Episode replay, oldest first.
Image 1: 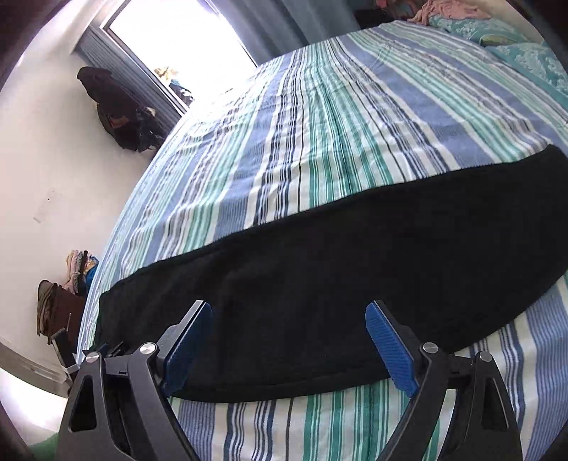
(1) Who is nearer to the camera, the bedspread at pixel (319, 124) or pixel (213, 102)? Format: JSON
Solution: {"result": "bedspread at pixel (319, 124)"}
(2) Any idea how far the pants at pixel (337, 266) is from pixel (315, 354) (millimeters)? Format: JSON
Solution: {"result_mm": 72}
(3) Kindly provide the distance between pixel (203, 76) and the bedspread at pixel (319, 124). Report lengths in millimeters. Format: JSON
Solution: {"result_mm": 3100}
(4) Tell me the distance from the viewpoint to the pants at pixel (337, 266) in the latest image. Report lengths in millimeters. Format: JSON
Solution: {"result_mm": 176}
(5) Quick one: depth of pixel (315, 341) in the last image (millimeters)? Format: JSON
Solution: {"result_mm": 154}
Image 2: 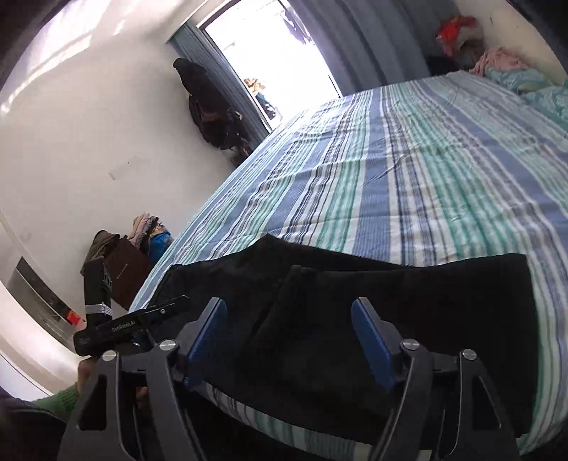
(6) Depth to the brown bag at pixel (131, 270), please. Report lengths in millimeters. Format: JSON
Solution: {"result_mm": 1183}
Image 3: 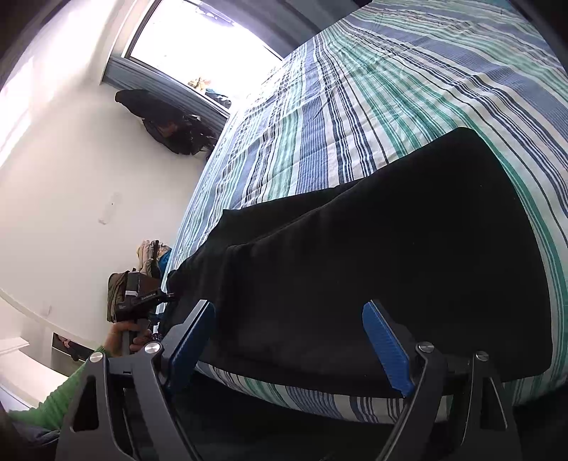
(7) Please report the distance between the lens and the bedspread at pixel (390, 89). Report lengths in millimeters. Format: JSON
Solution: {"result_mm": 255}
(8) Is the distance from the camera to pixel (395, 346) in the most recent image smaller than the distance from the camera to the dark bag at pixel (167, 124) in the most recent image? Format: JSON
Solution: {"result": true}
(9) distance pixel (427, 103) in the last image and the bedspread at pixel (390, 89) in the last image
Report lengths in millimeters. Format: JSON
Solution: {"result_mm": 97}
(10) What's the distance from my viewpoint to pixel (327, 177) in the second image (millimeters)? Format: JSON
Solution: {"result_mm": 517}
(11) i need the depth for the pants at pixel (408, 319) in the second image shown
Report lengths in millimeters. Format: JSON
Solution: {"result_mm": 181}
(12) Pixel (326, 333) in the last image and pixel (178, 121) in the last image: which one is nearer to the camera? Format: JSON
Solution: {"result": "pixel (326, 333) in the last image"}
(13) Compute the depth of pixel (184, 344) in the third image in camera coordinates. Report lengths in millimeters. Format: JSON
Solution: {"result_mm": 76}
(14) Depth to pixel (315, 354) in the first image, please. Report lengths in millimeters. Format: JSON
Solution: {"result_mm": 149}
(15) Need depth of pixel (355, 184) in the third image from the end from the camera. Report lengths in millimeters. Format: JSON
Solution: {"result_mm": 233}
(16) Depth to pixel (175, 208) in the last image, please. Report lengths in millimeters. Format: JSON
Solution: {"result_mm": 2148}
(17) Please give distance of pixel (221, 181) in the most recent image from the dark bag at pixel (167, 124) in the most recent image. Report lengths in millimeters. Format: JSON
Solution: {"result_mm": 2075}
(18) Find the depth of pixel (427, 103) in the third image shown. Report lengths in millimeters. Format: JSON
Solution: {"result_mm": 190}
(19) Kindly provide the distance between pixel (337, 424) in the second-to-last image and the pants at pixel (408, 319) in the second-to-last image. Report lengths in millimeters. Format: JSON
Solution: {"result_mm": 119}
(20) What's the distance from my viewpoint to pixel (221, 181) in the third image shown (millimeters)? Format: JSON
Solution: {"result_mm": 652}
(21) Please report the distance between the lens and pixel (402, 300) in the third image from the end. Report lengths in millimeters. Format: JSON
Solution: {"result_mm": 141}
